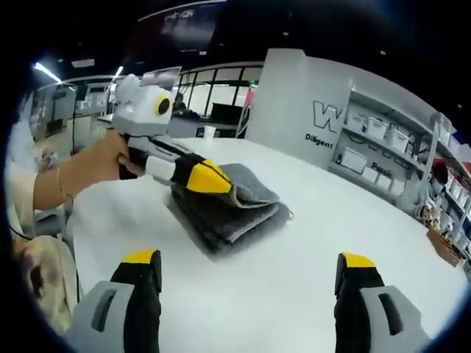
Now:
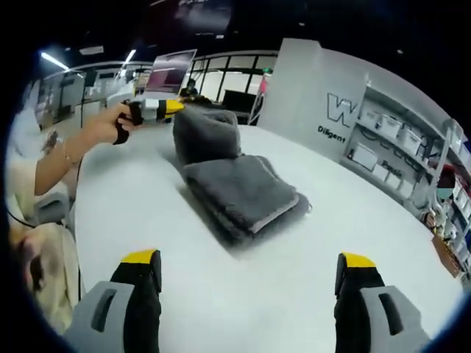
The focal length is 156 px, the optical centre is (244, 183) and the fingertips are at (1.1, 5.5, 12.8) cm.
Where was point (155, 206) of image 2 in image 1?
[144, 218]
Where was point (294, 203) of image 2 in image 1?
[272, 212]
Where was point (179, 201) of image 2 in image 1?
[166, 214]
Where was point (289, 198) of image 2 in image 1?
[268, 207]
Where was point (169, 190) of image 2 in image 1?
[156, 204]
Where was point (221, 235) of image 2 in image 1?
[204, 244]
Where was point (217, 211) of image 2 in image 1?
[198, 222]
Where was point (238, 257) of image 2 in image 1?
[220, 264]
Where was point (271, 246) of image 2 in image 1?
[250, 254]
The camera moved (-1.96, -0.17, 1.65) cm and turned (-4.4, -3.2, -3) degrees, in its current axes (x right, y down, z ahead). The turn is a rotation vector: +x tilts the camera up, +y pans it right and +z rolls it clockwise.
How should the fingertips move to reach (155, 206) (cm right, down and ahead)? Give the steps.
In image 1: (144, 218)
Lens distortion: too large to triangulate
Depth by eye ≈ 20.9 cm
Right of the camera ≈ -13.5 cm
Down from the camera ≈ 3.5 cm
Offset = (right, down, depth) - fingertips = (-13.5, 3.5, 20.9) - (1.1, 5.5, 12.8) = (-14.6, -2.0, 8.1) cm
Would closing now pinch that exact spot? no
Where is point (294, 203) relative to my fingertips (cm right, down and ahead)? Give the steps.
In image 1: (272, 212)
Lens distortion: too large to triangulate
Depth by eye ≈ 24.1 cm
Right of the camera ≈ 8.0 cm
Down from the camera ≈ 3.2 cm
Offset = (right, down, depth) - fingertips = (8.0, 3.2, 24.1) - (1.1, 5.5, 12.8) = (6.9, -2.3, 11.3) cm
Would closing now pinch that exact spot? no
